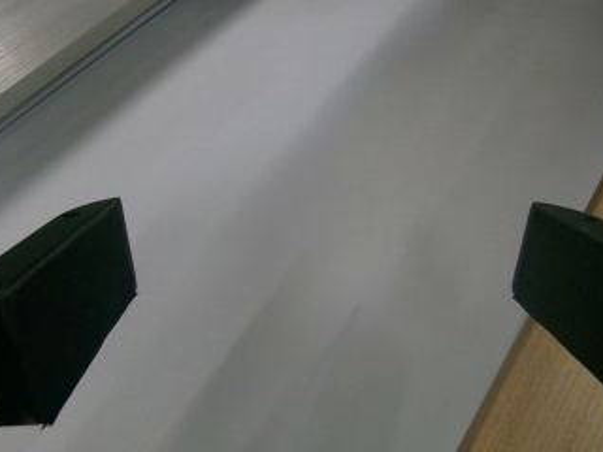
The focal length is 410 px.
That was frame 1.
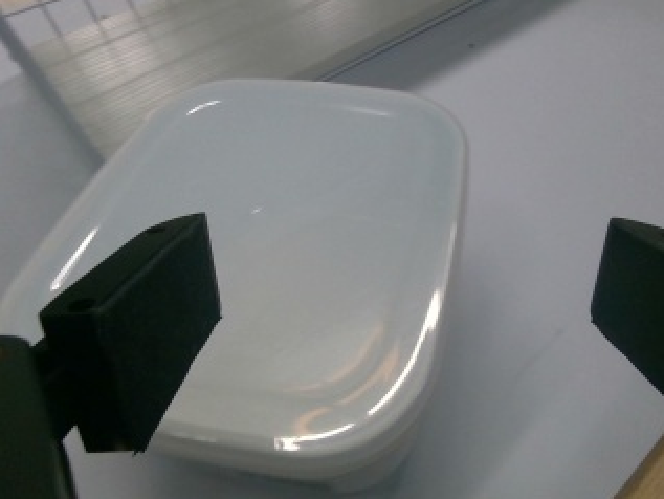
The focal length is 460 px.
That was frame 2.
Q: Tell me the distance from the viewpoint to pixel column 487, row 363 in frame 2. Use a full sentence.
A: The distance from the camera to pixel column 487, row 363 in frame 2 comes out to 6.3 in.
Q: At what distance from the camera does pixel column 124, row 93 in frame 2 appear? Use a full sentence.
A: The range from the camera to pixel column 124, row 93 in frame 2 is 10.6 in.
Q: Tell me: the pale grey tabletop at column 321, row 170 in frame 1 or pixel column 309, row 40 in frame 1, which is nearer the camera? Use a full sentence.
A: Between the pale grey tabletop at column 321, row 170 in frame 1 and pixel column 309, row 40 in frame 1, the one closer to the camera is the pale grey tabletop at column 321, row 170 in frame 1.
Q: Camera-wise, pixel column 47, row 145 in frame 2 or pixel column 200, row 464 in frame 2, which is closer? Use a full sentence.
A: Between pixel column 47, row 145 in frame 2 and pixel column 200, row 464 in frame 2, the one closer to the camera is pixel column 200, row 464 in frame 2.
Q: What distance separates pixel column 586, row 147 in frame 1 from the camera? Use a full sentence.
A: The camera sees pixel column 586, row 147 in frame 1 at a depth of 6.3 in.
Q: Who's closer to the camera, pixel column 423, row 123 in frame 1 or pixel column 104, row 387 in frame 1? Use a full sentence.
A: Between pixel column 423, row 123 in frame 1 and pixel column 104, row 387 in frame 1, the one closer to the camera is pixel column 104, row 387 in frame 1.
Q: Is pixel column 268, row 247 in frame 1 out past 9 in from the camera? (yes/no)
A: no
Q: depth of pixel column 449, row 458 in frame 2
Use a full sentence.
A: The distance from the camera to pixel column 449, row 458 in frame 2 is 5.6 in.
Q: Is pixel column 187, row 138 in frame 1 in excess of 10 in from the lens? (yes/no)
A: no
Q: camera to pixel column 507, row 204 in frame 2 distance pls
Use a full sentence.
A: Looking through the camera, pixel column 507, row 204 in frame 2 is about 8.0 in away.
